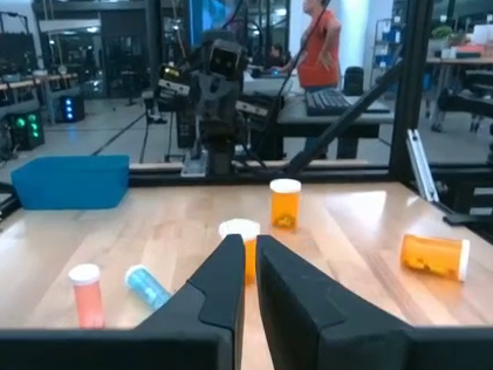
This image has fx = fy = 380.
To reach where the light blue bottle sits, must the teal bin @ (61,183) move closer to the camera or farther from the camera?
Answer:
closer
is the teal bin @ (61,183) left or right of the light blue bottle in this picture?
Answer:
left
To get to the light blue bottle, does the teal bin @ (61,183) need to travel up or down in the frame?
Answer:
down
